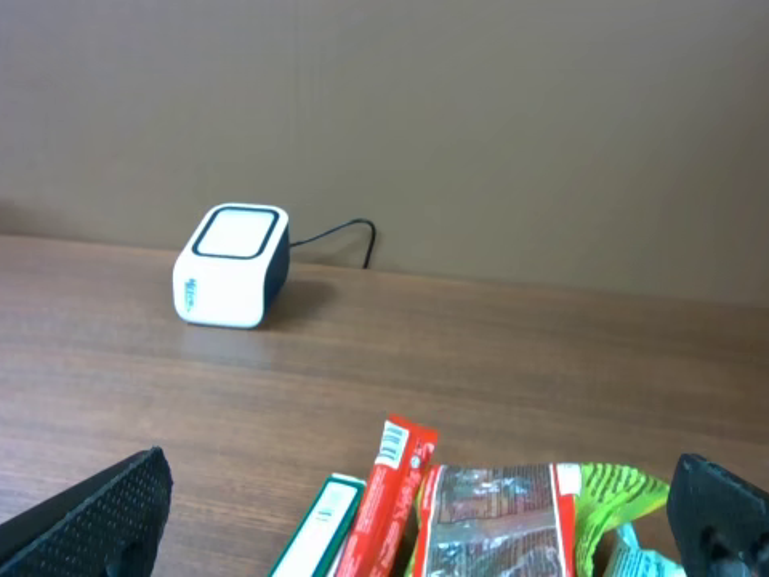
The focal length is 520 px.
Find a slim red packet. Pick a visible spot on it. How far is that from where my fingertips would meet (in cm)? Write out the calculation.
Where the fingertips would meet: at (418, 477), depth ≈ 9.5 cm
Slim red packet: at (409, 439), depth ≈ 28.4 cm
Forward = object depth - fingertip depth = 28.4 - 9.5 = 18.9 cm
Right of the fingertips ≈ -0.5 cm
Down from the fingertips ≈ 4.9 cm
Distance = √(forward² + right² + down²) = √(18.9² + (-0.5)² + 4.9²) = 19.5 cm
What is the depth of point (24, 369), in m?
0.425
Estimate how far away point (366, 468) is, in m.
0.348
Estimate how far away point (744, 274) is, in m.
0.608
